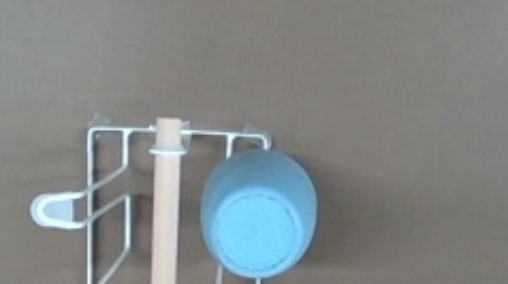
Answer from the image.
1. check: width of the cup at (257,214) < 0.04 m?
no
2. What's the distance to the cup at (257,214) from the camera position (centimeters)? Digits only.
46.5
